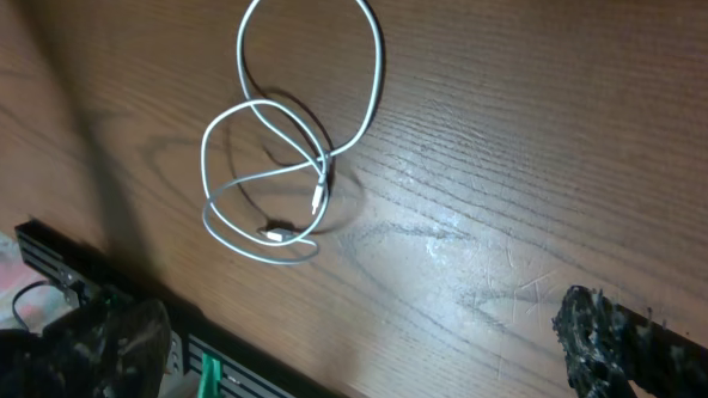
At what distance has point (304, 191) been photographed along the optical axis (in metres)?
0.29

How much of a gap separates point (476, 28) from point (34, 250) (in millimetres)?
577

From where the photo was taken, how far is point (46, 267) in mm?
487

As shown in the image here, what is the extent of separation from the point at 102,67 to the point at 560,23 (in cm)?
35.9

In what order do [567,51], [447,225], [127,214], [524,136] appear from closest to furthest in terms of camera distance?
1. [567,51]
2. [524,136]
3. [447,225]
4. [127,214]

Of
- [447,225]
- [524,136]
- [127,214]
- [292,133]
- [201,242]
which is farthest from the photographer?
[127,214]

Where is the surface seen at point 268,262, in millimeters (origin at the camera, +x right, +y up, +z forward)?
(-73, -54, 333)

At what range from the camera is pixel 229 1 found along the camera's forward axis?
258 millimetres

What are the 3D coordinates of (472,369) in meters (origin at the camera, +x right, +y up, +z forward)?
(0.085, -0.123, 0.279)

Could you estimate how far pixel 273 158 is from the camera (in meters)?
0.29

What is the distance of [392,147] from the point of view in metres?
0.24

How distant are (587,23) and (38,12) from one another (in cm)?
44.4

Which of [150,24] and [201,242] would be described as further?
[201,242]

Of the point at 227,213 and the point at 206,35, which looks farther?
the point at 227,213

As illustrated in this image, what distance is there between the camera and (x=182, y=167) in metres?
0.34

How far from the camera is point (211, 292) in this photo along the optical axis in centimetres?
38.6

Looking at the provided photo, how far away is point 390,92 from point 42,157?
0.43 metres

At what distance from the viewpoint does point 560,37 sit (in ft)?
0.61

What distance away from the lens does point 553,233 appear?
0.722 ft

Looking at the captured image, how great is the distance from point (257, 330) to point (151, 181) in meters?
0.17

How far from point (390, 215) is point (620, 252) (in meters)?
0.13

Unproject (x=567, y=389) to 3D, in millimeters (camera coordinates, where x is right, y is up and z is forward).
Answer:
(138, -123, 251)

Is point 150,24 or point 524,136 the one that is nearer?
point 524,136
